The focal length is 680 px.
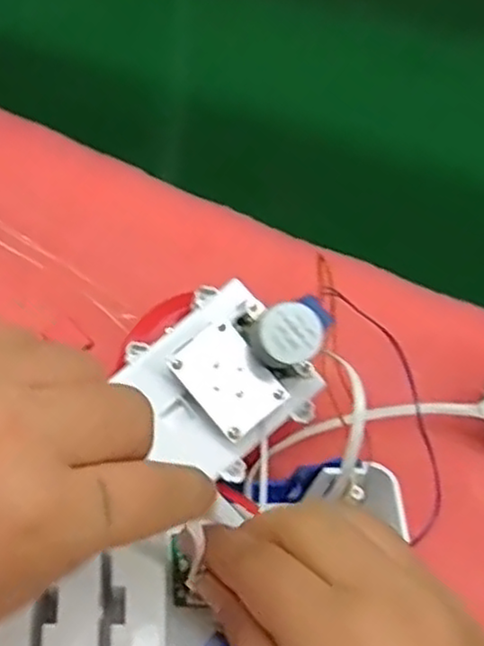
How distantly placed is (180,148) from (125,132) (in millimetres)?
76

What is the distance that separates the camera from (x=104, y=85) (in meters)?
0.840

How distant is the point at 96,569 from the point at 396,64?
27.85 inches

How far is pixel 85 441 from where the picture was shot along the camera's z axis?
0.160m

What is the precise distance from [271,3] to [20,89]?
313mm

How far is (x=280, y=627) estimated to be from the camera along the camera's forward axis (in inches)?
7.88

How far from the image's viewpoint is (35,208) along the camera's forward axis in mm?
423

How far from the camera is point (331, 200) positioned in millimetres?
908

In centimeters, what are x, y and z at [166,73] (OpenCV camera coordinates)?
(-9.7, -31.2, 84.5)

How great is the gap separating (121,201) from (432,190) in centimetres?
52.1

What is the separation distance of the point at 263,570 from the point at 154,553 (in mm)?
52

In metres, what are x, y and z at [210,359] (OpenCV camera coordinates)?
(-0.014, 0.014, 0.276)

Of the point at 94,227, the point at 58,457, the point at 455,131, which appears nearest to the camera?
the point at 58,457

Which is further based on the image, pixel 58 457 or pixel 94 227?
pixel 94 227

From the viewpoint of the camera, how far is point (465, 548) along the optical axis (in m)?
0.341

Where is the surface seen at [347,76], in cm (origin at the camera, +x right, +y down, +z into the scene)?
(11.6, -28.6, 82.4)

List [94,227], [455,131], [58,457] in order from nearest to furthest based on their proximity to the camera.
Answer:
1. [58,457]
2. [94,227]
3. [455,131]

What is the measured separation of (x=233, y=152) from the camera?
0.904m

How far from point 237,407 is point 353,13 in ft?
2.100

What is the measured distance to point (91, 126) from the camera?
0.871 meters

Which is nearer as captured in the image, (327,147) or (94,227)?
(94,227)

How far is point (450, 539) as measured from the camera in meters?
0.340
